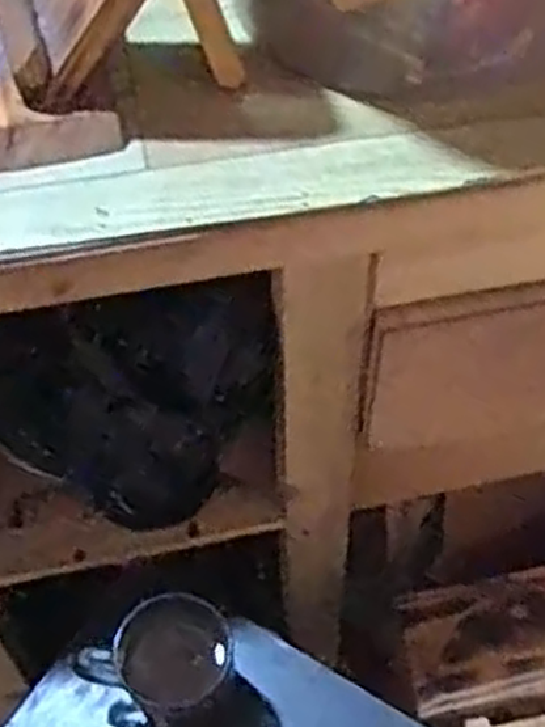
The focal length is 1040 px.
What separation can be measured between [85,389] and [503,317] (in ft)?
1.033

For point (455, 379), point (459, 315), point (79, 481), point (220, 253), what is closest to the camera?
point (220, 253)

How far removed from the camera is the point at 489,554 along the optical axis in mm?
974

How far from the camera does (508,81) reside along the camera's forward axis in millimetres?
569

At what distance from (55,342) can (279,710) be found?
0.302 metres

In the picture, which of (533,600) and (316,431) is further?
(533,600)

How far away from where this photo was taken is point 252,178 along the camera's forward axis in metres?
0.541

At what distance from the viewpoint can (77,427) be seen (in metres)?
0.788

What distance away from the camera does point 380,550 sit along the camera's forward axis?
94.4 centimetres

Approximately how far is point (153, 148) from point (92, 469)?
31.4 centimetres

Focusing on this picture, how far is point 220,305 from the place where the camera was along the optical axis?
75.9 cm

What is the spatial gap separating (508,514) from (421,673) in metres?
0.210

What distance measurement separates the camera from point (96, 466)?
31.25 inches

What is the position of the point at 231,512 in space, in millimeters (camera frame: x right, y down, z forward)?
(-31, 115, 797)

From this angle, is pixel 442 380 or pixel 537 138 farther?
pixel 442 380

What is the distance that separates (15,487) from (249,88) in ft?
1.236

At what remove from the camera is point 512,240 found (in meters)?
0.593

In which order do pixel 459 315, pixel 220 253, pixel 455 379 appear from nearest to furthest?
pixel 220 253 < pixel 459 315 < pixel 455 379

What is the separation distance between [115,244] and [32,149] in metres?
0.070

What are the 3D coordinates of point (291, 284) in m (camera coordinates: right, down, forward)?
(0.011, -0.043, 0.574)

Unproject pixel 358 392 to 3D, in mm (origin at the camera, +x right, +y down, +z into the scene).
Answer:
(55, 19, 664)

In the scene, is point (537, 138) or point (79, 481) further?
point (79, 481)

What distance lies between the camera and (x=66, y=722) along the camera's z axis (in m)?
0.678
